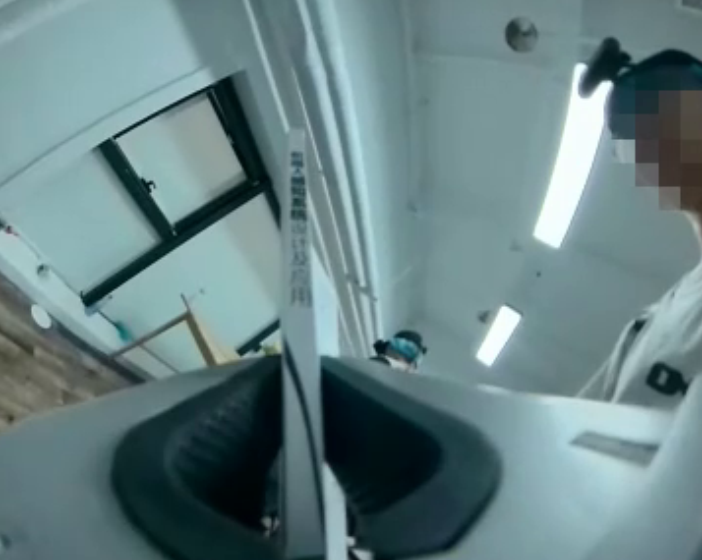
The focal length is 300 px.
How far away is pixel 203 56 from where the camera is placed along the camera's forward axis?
502 mm

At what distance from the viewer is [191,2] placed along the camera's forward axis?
1.292ft

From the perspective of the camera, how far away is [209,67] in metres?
0.535

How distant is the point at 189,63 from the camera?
48.6cm

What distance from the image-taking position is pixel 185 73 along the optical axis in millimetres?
494

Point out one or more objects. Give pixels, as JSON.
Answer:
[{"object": "book", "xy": [297, 305]}]
